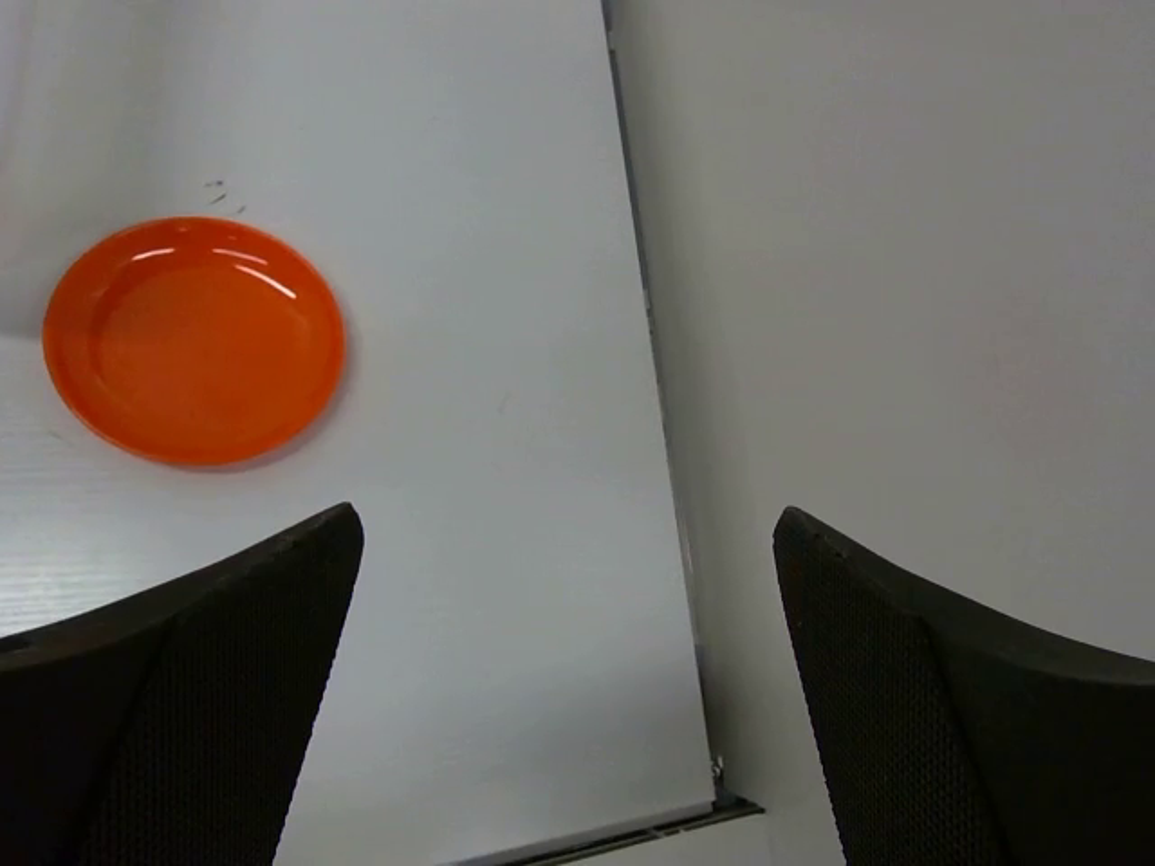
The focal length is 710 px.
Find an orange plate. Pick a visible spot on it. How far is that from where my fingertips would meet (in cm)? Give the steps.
Where the fingertips would meet: pixel (565, 519), depth ≈ 14.9 cm
Orange plate: pixel (194, 338), depth ≈ 40.4 cm
Forward = object depth - fingertip depth = 40.4 - 14.9 = 25.5 cm
Right of the fingertips ≈ -22.4 cm
Down from the fingertips ≈ -7.1 cm
Distance = √(forward² + right² + down²) = √(25.5² + (-22.4)² + (-7.1)²) = 34.7 cm
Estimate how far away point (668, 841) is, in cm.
42.5
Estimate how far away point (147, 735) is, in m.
0.078
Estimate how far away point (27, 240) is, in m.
0.389
